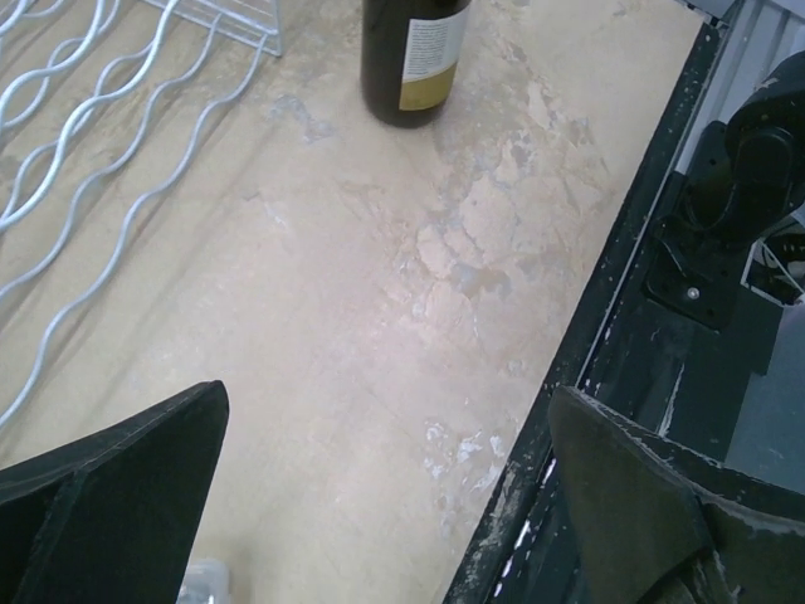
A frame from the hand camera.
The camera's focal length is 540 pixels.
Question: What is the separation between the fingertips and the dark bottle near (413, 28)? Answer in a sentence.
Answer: The straight-line distance between the gripper tips and the dark bottle near (413, 28) is 30 centimeters.

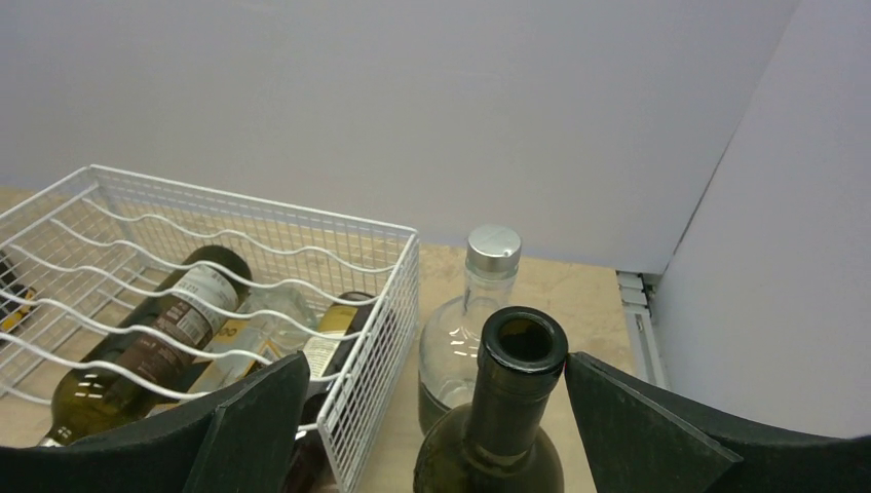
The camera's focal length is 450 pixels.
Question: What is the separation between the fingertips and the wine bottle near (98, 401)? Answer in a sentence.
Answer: The straight-line distance between the gripper tips and the wine bottle near (98, 401) is 37 centimeters.

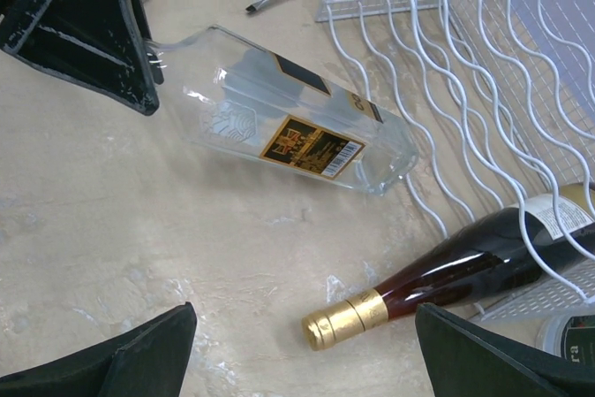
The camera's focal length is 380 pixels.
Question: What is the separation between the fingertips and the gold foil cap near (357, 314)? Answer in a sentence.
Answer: The straight-line distance between the gripper tips and the gold foil cap near (357, 314) is 16 centimeters.

